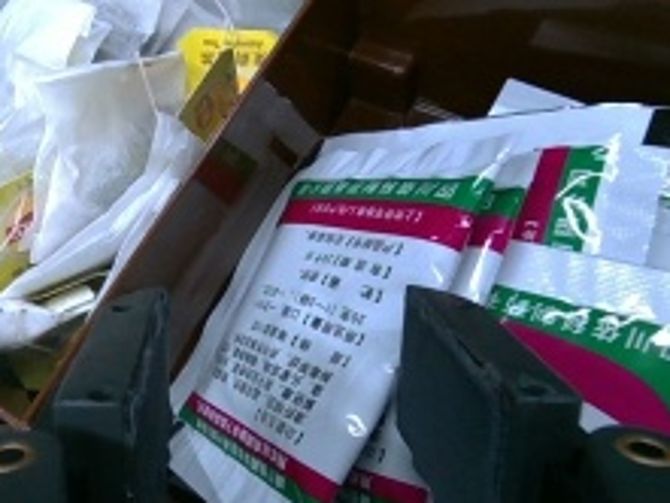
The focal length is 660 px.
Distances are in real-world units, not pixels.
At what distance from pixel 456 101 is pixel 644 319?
8.3cm

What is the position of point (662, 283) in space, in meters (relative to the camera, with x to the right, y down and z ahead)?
(0.052, 0.005, 0.116)

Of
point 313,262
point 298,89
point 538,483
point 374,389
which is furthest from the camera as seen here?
point 298,89

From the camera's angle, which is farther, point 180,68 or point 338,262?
point 180,68

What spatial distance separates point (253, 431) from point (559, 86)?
10.3cm

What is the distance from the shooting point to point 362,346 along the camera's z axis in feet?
0.381

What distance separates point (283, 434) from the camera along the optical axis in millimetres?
113

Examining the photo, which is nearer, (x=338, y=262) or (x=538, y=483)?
(x=538, y=483)

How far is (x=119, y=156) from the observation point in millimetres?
141

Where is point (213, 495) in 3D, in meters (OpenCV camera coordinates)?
(-0.023, 0.046, 0.120)

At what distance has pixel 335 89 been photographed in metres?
0.174

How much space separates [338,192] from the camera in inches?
5.69

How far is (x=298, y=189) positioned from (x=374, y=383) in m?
0.063

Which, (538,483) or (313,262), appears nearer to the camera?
(538,483)

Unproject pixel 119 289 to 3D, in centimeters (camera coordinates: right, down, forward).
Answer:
(-4.2, 0.7, 12.3)

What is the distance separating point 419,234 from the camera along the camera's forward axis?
12.0 centimetres

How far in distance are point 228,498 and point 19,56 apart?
106mm

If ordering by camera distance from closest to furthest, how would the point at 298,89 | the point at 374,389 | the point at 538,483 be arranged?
1. the point at 538,483
2. the point at 374,389
3. the point at 298,89

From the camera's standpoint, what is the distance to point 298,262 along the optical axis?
0.450 feet

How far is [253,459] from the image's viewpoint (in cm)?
11.8

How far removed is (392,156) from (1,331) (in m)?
0.090

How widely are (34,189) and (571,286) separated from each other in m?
0.108

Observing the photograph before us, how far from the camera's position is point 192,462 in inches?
5.14
